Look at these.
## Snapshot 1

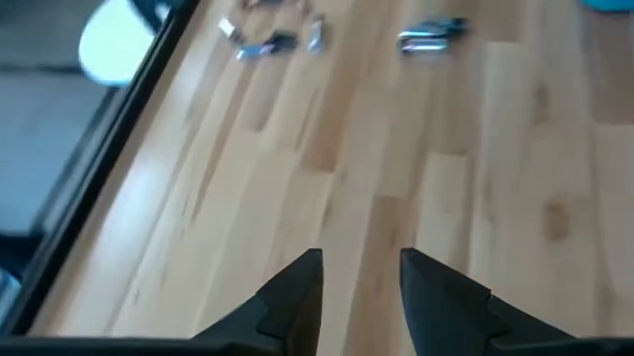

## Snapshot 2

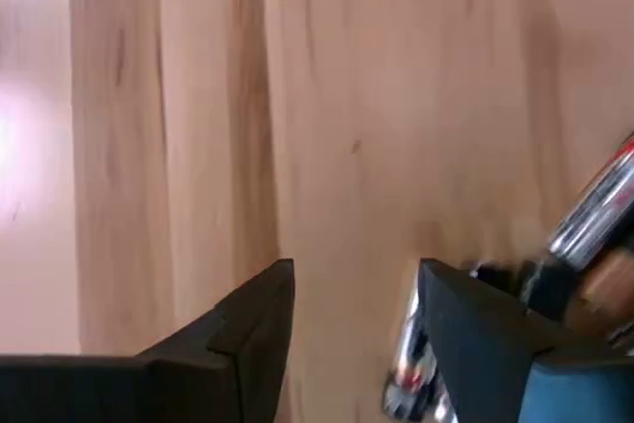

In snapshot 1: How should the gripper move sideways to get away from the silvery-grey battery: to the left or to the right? left
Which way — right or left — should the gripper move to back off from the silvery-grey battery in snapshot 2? left
